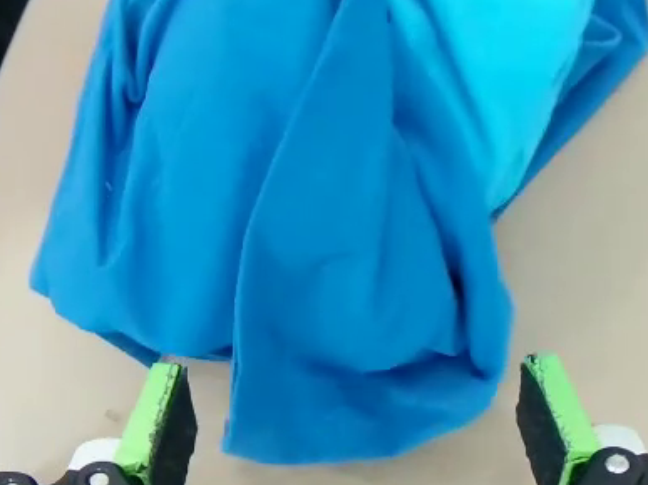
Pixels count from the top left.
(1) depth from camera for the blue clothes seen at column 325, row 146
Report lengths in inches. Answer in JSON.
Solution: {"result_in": 8.2}
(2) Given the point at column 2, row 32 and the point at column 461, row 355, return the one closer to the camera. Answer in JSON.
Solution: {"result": "point at column 461, row 355"}
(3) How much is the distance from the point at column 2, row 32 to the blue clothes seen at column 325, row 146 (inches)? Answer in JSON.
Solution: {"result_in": 19.6}
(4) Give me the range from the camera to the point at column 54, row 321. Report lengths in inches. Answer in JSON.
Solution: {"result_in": 14.7}
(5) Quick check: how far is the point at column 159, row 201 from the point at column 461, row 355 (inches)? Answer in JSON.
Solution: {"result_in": 5.8}
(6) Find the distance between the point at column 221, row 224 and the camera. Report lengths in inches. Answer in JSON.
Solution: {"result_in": 8.7}
